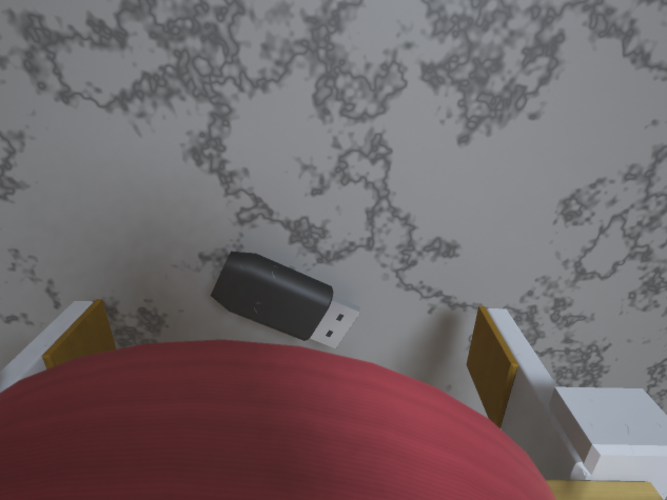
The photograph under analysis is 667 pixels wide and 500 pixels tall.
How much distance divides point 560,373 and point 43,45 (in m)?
0.162

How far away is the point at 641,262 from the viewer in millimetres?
111

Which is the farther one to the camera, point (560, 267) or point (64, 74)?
point (560, 267)

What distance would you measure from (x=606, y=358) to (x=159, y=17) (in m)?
0.153

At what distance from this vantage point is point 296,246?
0.349ft

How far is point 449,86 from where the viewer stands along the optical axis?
0.089 m

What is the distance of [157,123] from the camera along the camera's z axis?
0.091 metres

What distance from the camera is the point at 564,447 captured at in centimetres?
6.5

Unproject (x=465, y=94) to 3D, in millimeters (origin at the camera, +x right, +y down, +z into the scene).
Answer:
(29, -35, 90)

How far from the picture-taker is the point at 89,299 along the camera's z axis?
112 millimetres

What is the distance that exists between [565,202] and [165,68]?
0.100 metres

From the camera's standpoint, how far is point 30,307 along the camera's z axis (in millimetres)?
113

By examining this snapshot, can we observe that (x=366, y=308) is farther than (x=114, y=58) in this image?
Yes

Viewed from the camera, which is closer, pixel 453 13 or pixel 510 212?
pixel 453 13

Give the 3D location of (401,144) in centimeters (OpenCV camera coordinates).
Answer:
(1.6, -2.5, 9.5)

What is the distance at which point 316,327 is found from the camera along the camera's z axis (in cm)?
10.8

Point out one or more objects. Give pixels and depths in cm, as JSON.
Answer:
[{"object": "plug", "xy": [283, 299], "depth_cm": 10.3}]

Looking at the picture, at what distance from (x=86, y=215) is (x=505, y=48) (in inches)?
4.13
